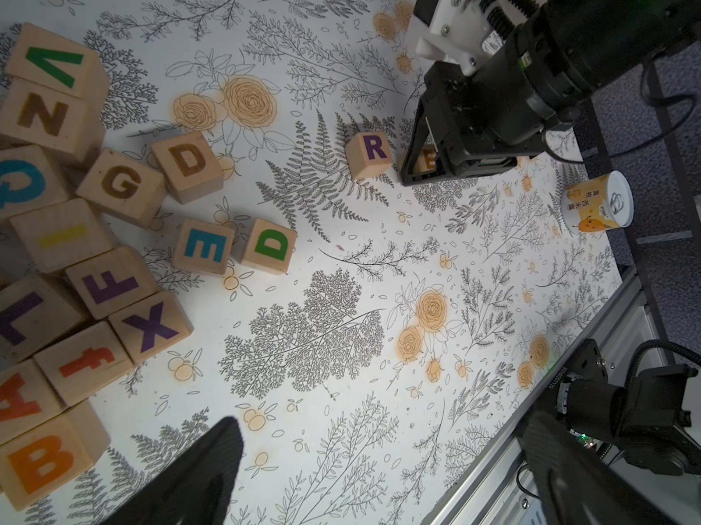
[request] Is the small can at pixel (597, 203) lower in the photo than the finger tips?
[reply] nope
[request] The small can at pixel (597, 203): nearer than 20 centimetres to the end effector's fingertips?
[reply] nope
